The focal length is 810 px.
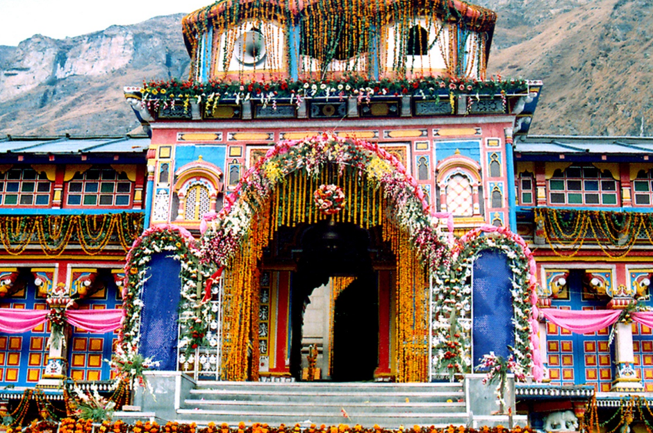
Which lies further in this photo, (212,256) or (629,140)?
(629,140)

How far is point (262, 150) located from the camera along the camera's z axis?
20.2 m

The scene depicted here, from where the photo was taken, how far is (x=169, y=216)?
19.9m

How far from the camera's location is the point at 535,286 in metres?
17.7

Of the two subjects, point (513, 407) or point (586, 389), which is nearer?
point (513, 407)

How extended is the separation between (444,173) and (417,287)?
294 cm

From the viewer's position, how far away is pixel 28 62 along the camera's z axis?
2996 inches

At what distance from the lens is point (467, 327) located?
17.7 metres

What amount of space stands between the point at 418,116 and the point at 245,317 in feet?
21.3

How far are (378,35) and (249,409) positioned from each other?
34.4 ft

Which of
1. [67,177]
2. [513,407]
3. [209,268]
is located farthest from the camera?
[67,177]

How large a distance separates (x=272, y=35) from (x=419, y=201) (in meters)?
6.57

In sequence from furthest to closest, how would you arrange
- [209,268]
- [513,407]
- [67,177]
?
[67,177] > [209,268] > [513,407]

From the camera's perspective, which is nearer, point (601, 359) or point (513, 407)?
point (513, 407)

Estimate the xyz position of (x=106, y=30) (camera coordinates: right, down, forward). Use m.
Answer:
(-21.29, -18.01, 79.02)

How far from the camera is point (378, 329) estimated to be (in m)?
21.4

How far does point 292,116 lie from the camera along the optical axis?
20.4m

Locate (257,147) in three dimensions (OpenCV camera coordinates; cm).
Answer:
(-173, -173, 2030)

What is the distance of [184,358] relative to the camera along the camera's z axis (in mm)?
17939

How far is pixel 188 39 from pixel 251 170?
6.28 meters

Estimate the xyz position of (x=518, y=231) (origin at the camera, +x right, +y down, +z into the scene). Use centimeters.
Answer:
(511, 40, 2134)

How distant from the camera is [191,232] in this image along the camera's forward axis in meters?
19.8

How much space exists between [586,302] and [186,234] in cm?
1070
